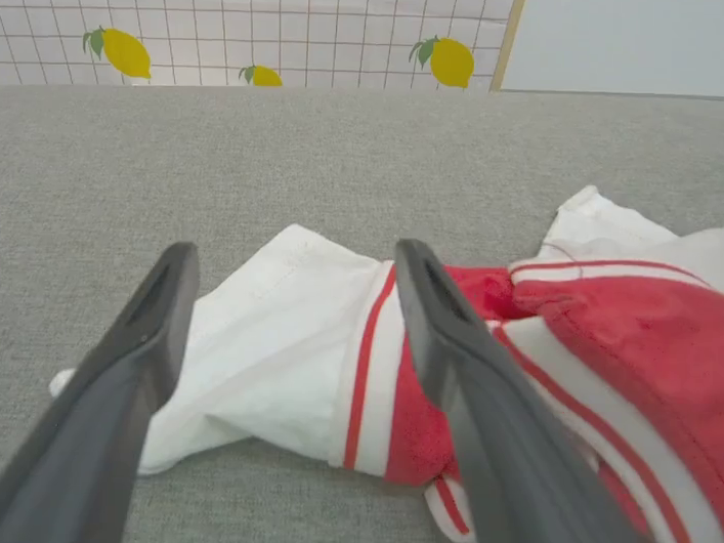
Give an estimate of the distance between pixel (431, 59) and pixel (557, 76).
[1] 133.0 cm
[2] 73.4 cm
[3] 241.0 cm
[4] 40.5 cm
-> 4
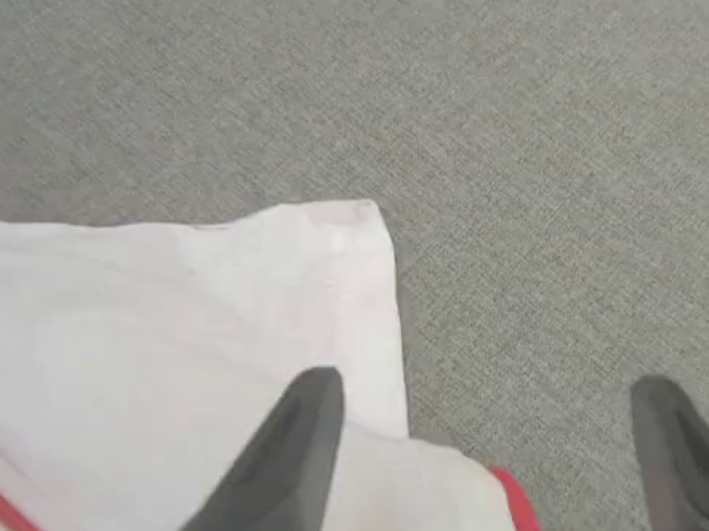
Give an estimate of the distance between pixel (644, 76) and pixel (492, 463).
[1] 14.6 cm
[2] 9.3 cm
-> 1
